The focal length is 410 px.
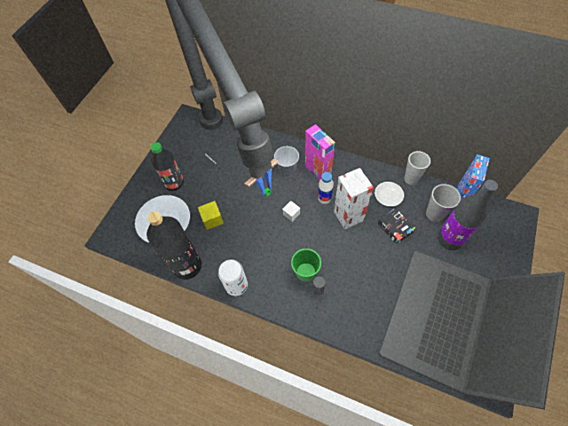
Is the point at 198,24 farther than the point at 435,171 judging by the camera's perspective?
No

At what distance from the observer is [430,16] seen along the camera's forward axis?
1.16m

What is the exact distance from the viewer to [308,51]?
143.3 centimetres

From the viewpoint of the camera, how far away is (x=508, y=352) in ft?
3.18

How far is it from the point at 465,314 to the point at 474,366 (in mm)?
138

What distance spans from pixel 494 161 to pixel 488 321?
2.343 feet

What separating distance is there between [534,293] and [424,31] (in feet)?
2.60

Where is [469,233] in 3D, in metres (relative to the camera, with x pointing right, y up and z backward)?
(0.506, -0.057, -1.107)

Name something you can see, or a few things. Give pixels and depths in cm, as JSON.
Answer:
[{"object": "bottle", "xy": [173, 245], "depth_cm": 100.0}, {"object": "cup", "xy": [445, 199], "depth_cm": 123.2}, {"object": "box", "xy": [352, 198], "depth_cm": 109.2}]

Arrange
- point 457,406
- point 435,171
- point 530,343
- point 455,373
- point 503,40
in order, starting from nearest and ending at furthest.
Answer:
point 530,343 < point 455,373 < point 503,40 < point 435,171 < point 457,406

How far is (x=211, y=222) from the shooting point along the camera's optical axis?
4.078 feet

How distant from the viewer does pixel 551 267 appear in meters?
2.12

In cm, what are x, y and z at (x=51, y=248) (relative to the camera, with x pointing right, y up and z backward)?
(-131.8, -19.8, -229.1)

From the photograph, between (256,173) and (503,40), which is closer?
(256,173)

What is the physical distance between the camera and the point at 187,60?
1.24 m

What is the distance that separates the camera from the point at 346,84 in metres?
1.49

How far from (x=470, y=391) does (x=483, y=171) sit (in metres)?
0.58

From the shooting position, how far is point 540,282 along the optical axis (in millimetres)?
1006
